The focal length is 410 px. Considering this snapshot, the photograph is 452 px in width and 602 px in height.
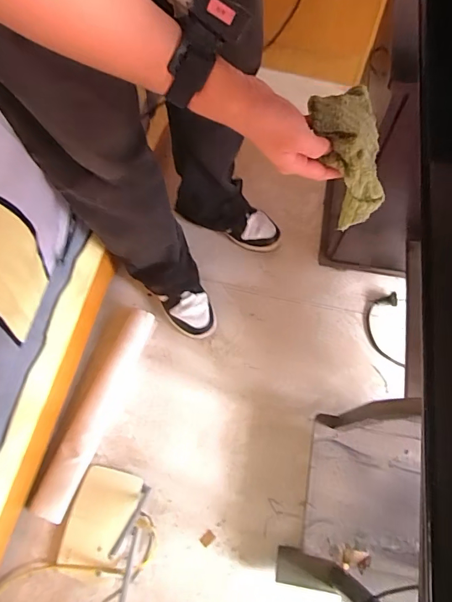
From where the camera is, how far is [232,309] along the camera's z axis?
980mm

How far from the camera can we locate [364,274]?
0.996 metres

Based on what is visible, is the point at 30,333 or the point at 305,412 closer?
the point at 30,333

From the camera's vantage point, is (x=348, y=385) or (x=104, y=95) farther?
(x=348, y=385)

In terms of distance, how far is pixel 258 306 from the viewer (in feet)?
3.254

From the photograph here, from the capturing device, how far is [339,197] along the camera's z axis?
38.01 inches

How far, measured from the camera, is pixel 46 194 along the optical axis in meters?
0.601

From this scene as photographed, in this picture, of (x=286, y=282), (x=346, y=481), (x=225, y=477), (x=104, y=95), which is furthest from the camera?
(x=286, y=282)

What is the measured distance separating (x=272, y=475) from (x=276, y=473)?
0.010 meters

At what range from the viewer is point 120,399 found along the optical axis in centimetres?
88.4

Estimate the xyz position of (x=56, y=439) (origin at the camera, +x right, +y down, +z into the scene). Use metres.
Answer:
(-0.352, 0.289, 0.845)

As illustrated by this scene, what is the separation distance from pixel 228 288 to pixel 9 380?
0.539 meters

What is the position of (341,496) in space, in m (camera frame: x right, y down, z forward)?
(0.209, 0.355, 0.738)

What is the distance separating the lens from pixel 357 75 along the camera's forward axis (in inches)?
44.17

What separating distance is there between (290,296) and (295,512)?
0.475 meters

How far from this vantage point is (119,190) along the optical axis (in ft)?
1.954

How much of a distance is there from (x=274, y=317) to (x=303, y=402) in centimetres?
21.0

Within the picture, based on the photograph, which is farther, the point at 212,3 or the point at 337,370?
the point at 337,370

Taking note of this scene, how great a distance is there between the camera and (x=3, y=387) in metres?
0.598

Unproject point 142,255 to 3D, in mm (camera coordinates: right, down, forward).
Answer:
(-165, -90, 802)

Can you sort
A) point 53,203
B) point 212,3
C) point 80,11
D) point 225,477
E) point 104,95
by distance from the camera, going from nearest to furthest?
point 80,11
point 212,3
point 104,95
point 53,203
point 225,477

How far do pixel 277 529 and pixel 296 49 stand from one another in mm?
1223

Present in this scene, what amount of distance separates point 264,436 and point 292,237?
50.5 centimetres
